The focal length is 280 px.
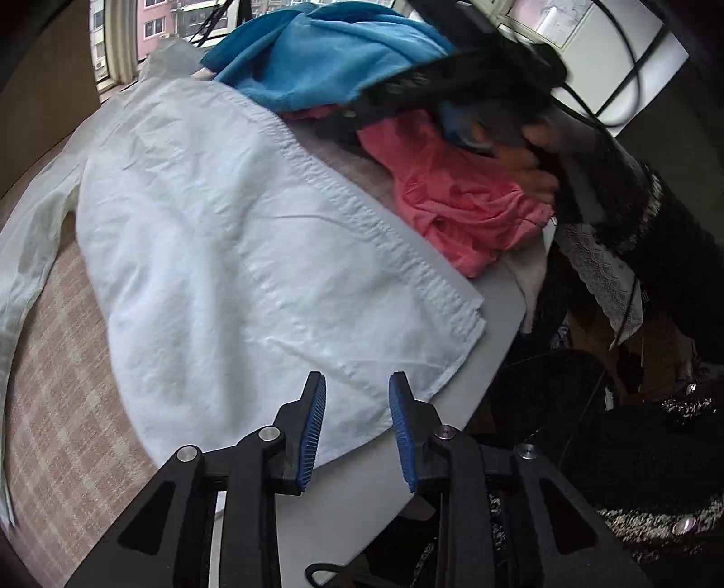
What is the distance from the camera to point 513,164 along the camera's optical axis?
0.130 metres

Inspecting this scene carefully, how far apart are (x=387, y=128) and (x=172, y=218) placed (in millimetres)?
190

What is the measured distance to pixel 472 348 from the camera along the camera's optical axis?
0.170 m

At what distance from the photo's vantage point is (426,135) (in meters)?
0.208

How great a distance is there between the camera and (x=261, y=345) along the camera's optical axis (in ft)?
0.443

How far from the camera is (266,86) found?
0.232 m

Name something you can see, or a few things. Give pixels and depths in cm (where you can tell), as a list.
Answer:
- white shirt [235, 253]: 14.9 cm
- tabletop [493, 317]: 18.5 cm
- jacket [326, 54]

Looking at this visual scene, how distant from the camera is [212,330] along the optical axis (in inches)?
5.05

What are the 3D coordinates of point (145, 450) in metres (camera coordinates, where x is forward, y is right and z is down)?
(0.098, -0.109, 0.074)

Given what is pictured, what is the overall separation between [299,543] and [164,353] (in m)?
0.120

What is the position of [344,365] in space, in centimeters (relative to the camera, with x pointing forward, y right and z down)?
(14.1, -0.7, 3.0)

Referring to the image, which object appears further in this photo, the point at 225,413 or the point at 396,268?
the point at 396,268

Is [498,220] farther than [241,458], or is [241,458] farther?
[498,220]

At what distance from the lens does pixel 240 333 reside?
5.26 inches

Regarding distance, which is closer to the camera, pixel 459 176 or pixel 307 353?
pixel 307 353

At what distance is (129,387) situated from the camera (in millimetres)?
103

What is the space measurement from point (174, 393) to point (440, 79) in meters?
0.202

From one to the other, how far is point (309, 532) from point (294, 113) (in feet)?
1.098
